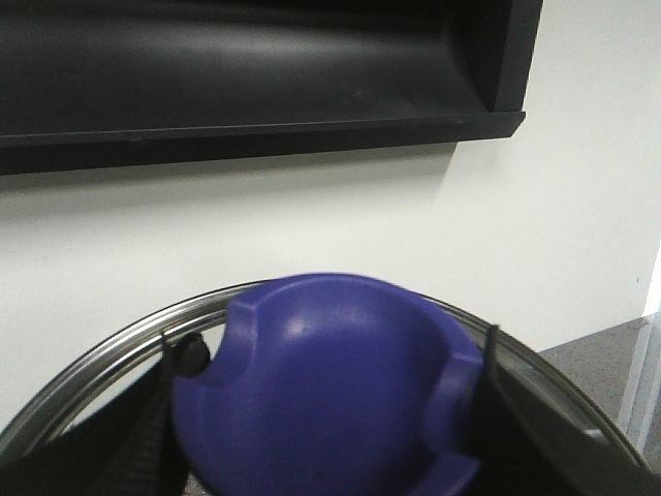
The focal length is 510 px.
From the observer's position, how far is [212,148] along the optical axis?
0.327 meters

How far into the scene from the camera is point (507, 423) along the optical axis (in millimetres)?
85

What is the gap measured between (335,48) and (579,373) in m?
0.503

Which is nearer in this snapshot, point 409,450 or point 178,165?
point 409,450

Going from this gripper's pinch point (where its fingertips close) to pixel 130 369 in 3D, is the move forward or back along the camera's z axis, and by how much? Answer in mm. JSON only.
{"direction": "forward", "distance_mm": 45}

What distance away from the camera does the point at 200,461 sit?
0.271 feet

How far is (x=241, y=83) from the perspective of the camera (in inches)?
13.76

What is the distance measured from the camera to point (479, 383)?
9.7 cm

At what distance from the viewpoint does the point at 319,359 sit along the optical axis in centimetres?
11.2

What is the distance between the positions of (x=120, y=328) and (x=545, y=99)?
1.539 ft

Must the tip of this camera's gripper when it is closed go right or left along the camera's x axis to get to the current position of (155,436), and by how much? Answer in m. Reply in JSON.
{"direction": "left", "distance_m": 0.028}

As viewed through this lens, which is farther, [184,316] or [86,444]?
[184,316]

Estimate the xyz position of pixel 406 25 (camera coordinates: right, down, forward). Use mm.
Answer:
(62, -168, 425)

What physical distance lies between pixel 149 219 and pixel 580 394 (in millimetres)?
315

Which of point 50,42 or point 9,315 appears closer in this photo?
point 50,42

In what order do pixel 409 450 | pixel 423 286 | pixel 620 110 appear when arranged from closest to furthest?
pixel 409 450 < pixel 423 286 < pixel 620 110

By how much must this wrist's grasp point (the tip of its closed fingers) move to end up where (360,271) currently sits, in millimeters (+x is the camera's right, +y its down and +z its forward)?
(30, 10, 383)

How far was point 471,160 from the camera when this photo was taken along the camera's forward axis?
52.6cm

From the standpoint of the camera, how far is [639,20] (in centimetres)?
57.2

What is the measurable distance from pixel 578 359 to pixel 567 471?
2.226 feet

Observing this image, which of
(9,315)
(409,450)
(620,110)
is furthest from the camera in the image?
(620,110)

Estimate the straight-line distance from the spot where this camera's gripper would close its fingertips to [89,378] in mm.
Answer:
80

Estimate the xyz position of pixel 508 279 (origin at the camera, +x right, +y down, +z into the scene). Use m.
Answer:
(0.211, 0.062, 0.607)

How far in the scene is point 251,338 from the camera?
0.107 m

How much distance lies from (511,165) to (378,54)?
0.226 meters

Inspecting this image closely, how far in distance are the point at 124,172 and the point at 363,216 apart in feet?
0.702

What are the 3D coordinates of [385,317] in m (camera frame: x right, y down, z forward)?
(0.013, 0.021, 0.118)
